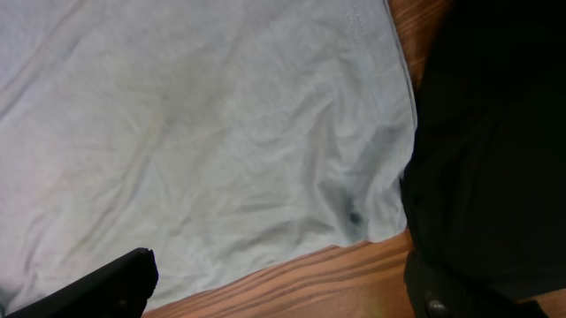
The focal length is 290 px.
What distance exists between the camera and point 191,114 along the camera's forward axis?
0.22 meters

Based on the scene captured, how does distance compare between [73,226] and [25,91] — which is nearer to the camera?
[25,91]

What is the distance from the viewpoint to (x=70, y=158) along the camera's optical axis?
264 mm

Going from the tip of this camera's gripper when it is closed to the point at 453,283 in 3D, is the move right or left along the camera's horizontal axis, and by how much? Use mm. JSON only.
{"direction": "right", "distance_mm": 43}

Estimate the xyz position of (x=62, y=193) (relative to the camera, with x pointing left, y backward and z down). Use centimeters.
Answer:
(21.9, -28.5, 3.5)

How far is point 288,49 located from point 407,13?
7.4cm

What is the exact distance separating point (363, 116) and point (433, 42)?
0.06 metres

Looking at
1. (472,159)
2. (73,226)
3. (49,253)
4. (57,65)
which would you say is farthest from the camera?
(49,253)

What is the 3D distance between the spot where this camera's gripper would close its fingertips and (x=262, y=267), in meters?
0.20

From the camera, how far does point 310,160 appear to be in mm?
223

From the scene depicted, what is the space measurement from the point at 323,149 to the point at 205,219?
0.13 m

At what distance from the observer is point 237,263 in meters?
0.28

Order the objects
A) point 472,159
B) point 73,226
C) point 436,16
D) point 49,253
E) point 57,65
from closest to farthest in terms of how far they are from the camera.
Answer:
1. point 436,16
2. point 472,159
3. point 57,65
4. point 73,226
5. point 49,253

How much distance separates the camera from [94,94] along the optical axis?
230mm

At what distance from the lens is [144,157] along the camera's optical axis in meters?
0.25

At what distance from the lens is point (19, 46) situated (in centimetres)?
22.3

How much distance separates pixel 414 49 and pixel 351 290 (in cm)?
22.2

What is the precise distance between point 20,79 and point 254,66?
201 millimetres

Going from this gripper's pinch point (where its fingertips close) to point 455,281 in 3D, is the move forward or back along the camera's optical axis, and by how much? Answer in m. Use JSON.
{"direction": "back", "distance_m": 0.024}

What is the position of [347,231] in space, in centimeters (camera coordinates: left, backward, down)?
(-5.3, -23.0, 5.9)

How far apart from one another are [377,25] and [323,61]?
0.04 meters

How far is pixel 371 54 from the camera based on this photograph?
183mm

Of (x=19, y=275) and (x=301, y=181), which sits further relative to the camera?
(x=19, y=275)

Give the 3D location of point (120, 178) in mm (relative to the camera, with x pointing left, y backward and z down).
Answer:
(148, -264, 19)

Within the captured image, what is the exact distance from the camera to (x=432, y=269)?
0.08 m

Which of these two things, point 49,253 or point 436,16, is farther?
point 49,253

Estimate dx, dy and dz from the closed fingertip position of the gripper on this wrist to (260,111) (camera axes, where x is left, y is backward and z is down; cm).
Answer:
(1.4, -11.8, -6.9)
